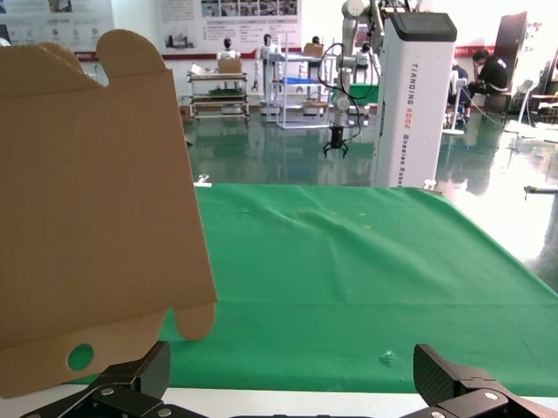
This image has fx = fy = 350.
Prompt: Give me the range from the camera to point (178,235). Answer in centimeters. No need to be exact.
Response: 30

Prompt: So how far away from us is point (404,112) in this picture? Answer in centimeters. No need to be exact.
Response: 176

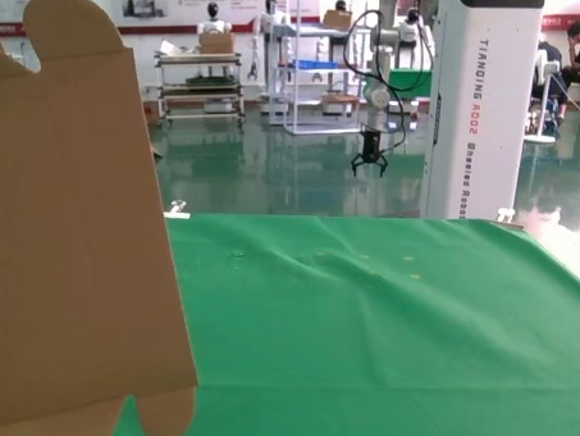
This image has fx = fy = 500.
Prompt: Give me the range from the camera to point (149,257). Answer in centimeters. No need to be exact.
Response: 29

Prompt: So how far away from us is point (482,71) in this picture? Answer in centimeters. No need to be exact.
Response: 175

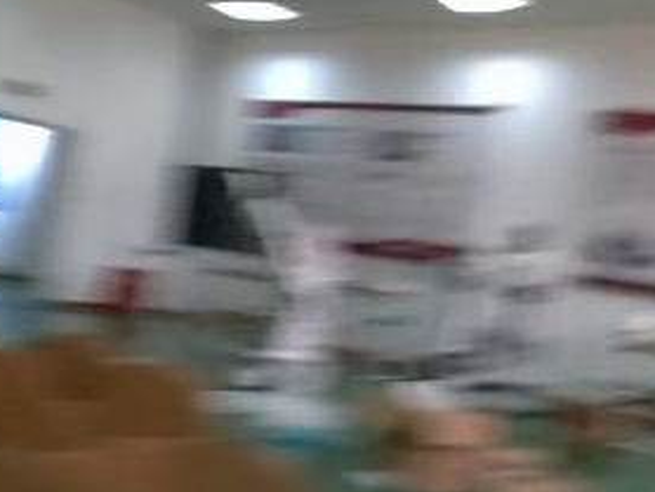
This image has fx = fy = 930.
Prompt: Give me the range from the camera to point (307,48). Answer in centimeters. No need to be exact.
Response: 741

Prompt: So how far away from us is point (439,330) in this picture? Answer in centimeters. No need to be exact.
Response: 627

